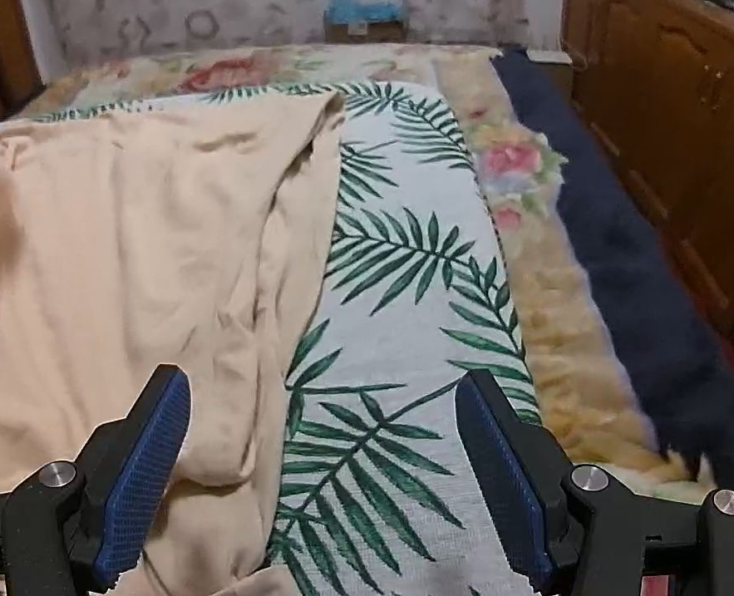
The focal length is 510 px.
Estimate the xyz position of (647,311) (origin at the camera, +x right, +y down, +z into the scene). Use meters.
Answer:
(0.347, 0.024, 0.567)

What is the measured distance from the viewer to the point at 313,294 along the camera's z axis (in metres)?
0.232

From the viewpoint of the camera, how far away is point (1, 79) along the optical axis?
3.752 ft

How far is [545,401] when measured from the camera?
0.486 metres

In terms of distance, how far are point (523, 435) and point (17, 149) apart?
45.5cm

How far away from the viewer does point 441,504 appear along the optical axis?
160mm

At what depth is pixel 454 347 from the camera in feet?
0.690

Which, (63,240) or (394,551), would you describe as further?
(63,240)

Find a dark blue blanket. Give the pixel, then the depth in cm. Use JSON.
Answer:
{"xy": [626, 232], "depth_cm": 69.4}

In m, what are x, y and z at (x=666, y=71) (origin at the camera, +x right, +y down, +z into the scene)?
(0.896, -0.628, 1.207)

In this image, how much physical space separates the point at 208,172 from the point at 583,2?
6.625ft

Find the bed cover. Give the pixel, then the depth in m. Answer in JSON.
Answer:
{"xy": [394, 273], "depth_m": 0.245}

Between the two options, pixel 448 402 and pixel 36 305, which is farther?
pixel 36 305

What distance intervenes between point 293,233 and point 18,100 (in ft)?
4.868

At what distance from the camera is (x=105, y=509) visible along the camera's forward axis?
0.068 m

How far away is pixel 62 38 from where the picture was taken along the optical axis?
1.867 metres

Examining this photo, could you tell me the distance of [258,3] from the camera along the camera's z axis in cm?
185.5

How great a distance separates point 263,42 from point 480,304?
6.943ft

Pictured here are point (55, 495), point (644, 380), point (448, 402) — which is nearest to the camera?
point (55, 495)
